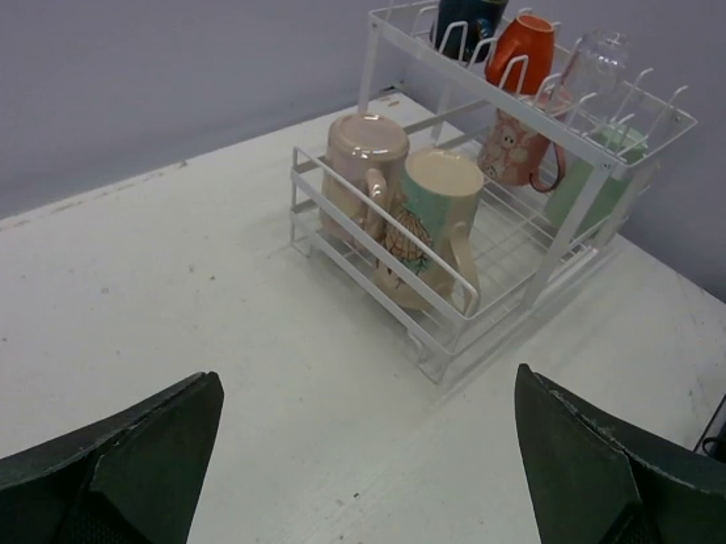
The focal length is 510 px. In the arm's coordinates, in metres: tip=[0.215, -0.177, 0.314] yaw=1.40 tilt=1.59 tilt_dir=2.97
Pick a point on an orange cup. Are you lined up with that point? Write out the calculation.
Orange cup: at (531, 36)
Spot straight below the gripper: below the picture
Error right in the picture: about 0.148 m
Error up in the picture: about 0.420 m
Picture right, in the arm's axes = (cos(yaw), sin(yaw)) = (cos(1.40), sin(1.40)) = (0.170, 0.985)
Picture up, in the arm's axes = (-sin(yaw), cos(yaw)) = (-0.985, 0.170)
Move = error right * picture right + error up * picture up = 0.148 * (0.170, 0.985) + 0.420 * (-0.985, 0.170) = (-0.389, 0.217) m
New position = tip + move = (0.215, -0.177) + (-0.389, 0.217) = (-0.174, 0.040) m
Length of the move = sqrt((-0.389)^2 + 0.217^2) = 0.445 m
Lined up (within 0.02 m)? 0.445 >= 0.02, so no
